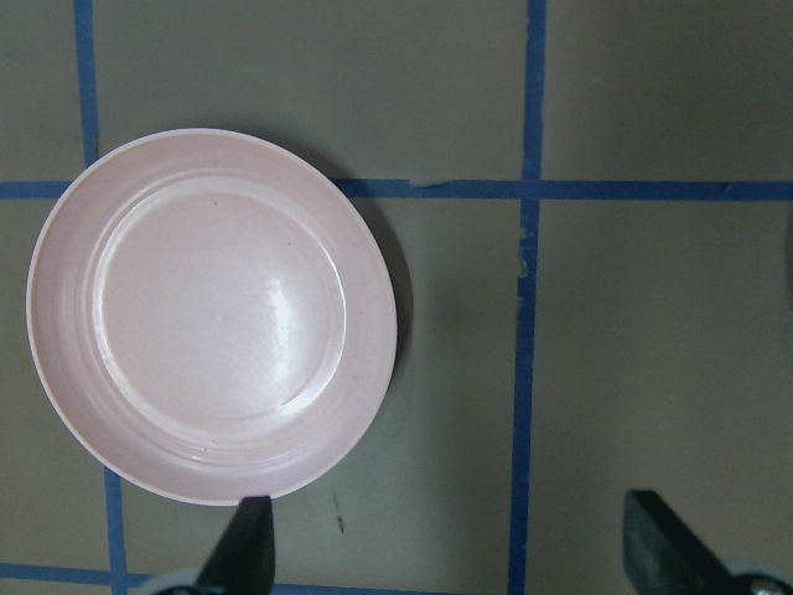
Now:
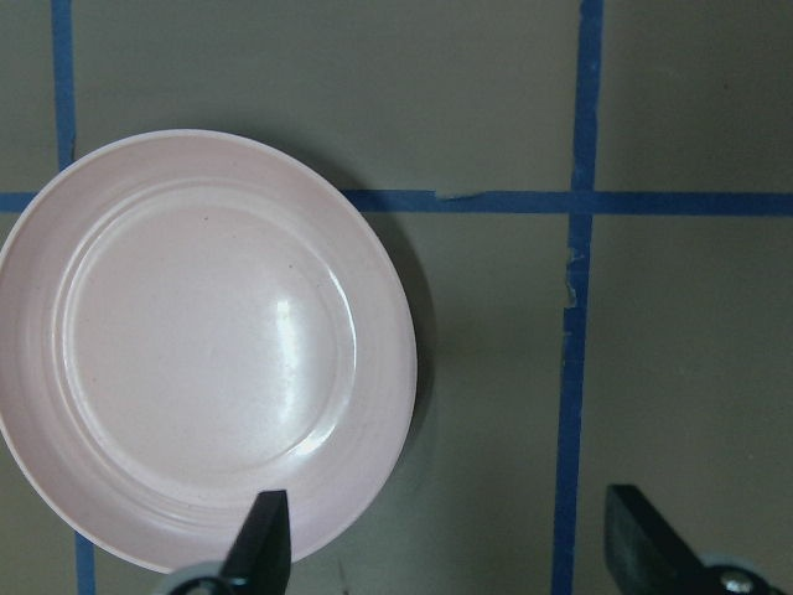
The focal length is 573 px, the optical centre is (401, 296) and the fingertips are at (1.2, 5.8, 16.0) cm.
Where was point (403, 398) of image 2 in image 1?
[385, 354]
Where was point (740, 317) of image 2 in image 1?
[660, 284]
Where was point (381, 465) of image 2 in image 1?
[367, 410]
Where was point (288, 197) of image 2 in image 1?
[286, 185]
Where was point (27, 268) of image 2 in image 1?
[62, 247]
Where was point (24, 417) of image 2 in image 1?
[61, 374]
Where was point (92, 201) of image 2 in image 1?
[117, 189]
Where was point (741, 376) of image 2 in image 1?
[662, 332]
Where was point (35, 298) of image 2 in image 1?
[69, 273]
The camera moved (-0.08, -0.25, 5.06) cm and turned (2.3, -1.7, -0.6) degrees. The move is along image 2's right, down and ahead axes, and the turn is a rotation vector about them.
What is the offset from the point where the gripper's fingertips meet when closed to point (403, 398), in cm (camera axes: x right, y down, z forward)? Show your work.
Same point in image 1: (385, 354)
Lens distortion: small
With the camera's turn undone = (385, 354) rotated by (-2.3, 1.7, 0.6) degrees = (401, 377)
Shift in y = 377 − 398 = -21 px
Pixels from centre = 377 − 296 = 81 px
Depth = (focal length × move down − pixels from centre × move ahead) / shift = (573 × (-0.25) − 81 × 5.06) / (-21) = (-143.25 − 409.86) / (-21) = -553.11 / (-21) = 26.3 cm
Right of the camera = (x − centre x) × depth / focal length = (403 − 401) × 26.3 / 573 = 0.1 cm
Down from the camera = (y − centre y) × depth / focal length = (398 − 296) × 26.3 / 573 = 4.7 cm
Offset = (right, down, depth) − fingertips = (0.1, 4.7, 26.3) − (1.2, 5.8, 16.0) = (-1.1, -1.1, 10.3) cm
Between the fingers? no
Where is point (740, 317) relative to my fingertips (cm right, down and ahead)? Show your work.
Same point in image 1: (660, 284)
Lens distortion: small
With the camera's turn undone = (660, 284) rotated by (-2.3, 1.7, 0.6) degrees = (681, 310)
Shift in x = 681 − 740 = -59 px
Pixels from centre = 681 − 401 = 280 px
Depth = (focal length × move right − pixels from centre × move ahead) / shift = (573 × (-0.08) − 280 × 5.06) / (-59) = (-45.84 − 1416.8) / (-59) = -1462.64 / (-59) = 24.8 cm
Right of the camera = (x − centre x) × depth / focal length = (740 − 401) × 24.8 / 573 = 14.7 cm
Down from the camera = (y − centre y) × depth / focal length = (317 − 296) × 24.8 / 573 = 0.9 cm
Offset = (right, down, depth) − fingertips = (14.7, 0.9, 24.8) − (1.2, 5.8, 16.0) = (13.5, -4.9, 8.8) cm
Between the fingers? no
